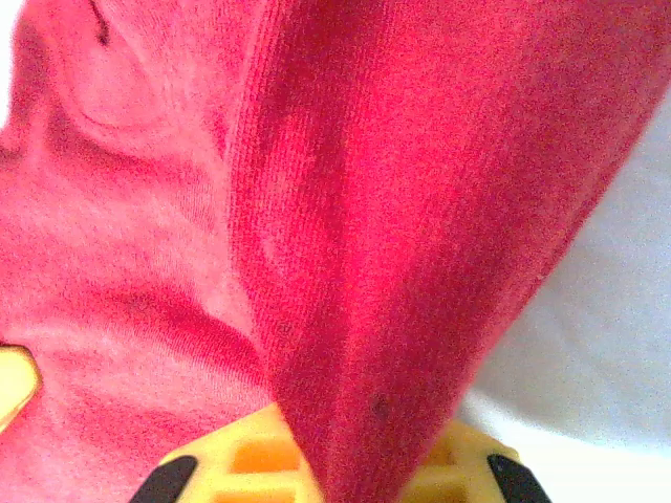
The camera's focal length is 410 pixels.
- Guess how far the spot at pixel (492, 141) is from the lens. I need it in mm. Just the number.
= 74
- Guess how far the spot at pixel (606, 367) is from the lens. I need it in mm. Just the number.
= 82
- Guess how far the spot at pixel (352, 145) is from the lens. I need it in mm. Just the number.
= 91
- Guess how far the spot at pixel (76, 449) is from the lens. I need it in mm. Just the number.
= 135
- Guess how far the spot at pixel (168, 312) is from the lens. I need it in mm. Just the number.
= 128
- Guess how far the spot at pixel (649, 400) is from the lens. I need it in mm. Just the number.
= 78
